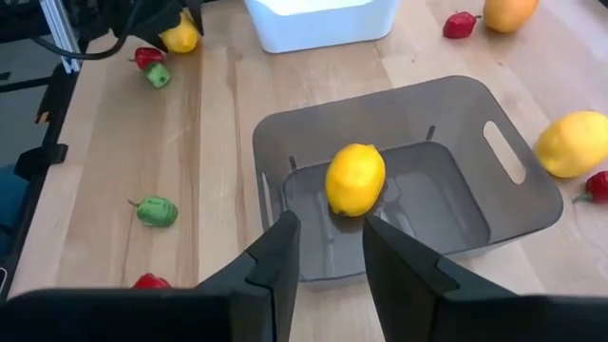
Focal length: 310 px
Edge to edge, the yellow lemon located at (355,176) spans 5 centimetres.
From the viewpoint of this photo, the green pepper located at (157,210) is 29 centimetres away.
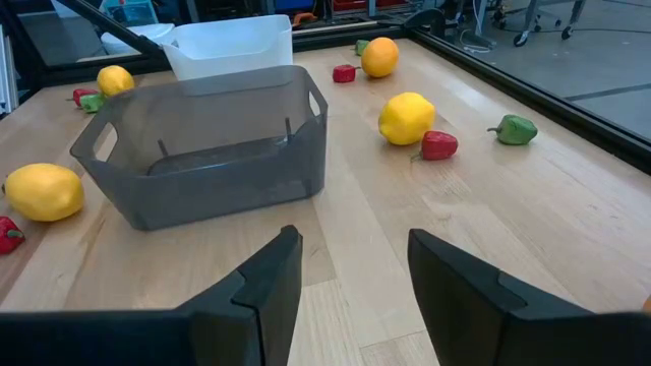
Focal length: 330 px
From the viewpoint of this photo, the green pepper located at (516,130) is 34 centimetres away.
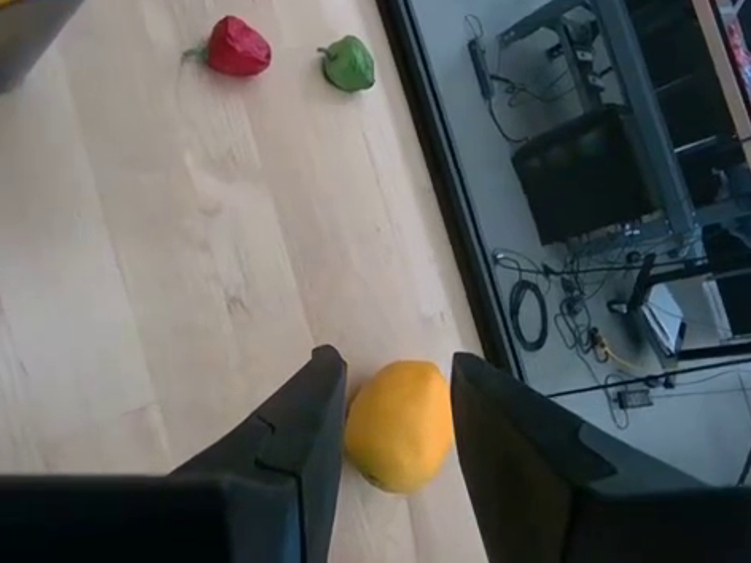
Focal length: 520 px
From the viewpoint of this photo, the green pepper is 34 centimetres away.
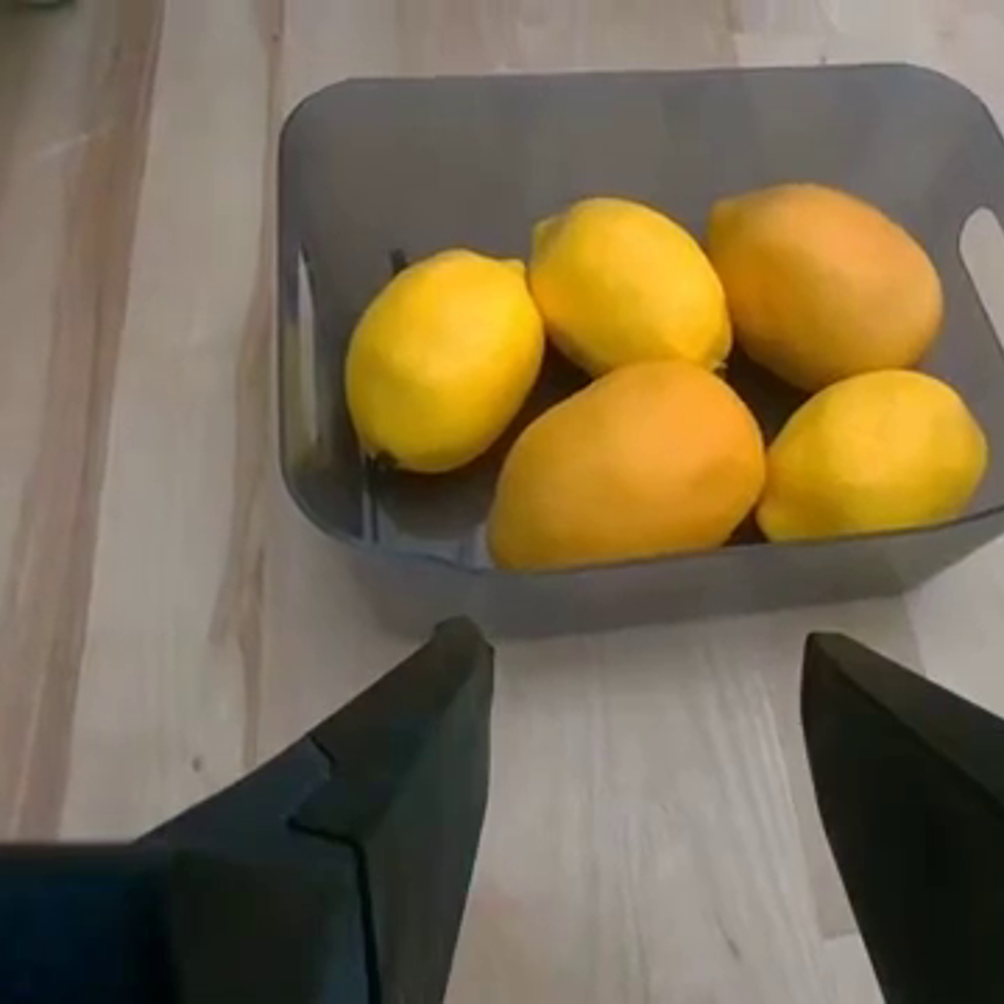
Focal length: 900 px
From the viewpoint of this photo, the yellow lemon located at (447,336) is 24 centimetres away.
